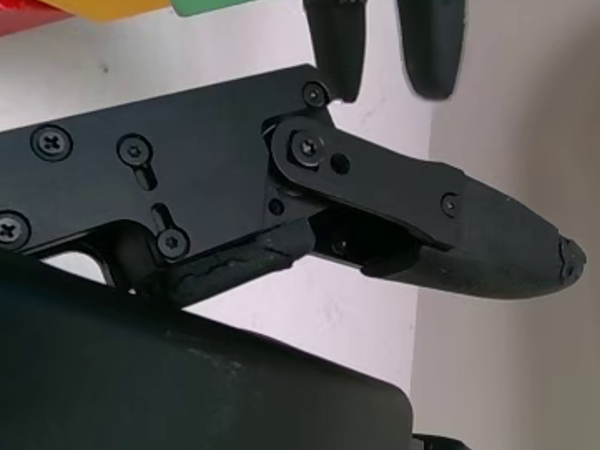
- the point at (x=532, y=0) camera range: 110.3 centimetres
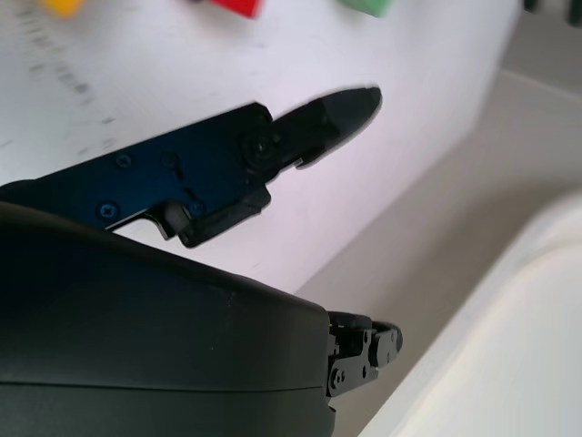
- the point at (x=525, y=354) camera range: 76.7 centimetres
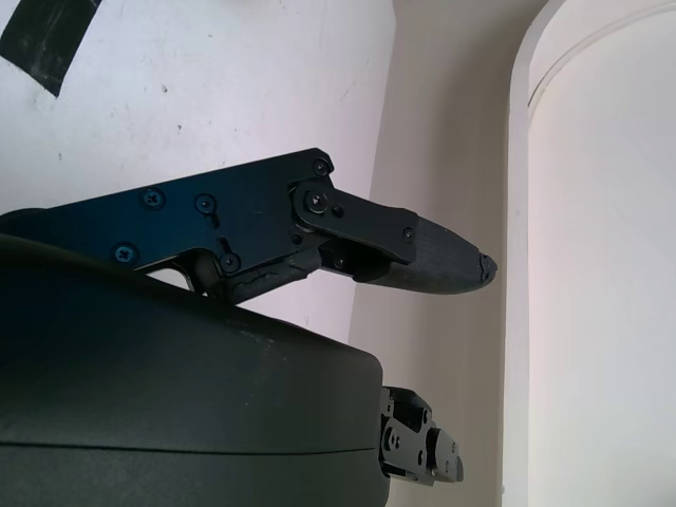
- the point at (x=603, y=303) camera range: 77.8 centimetres
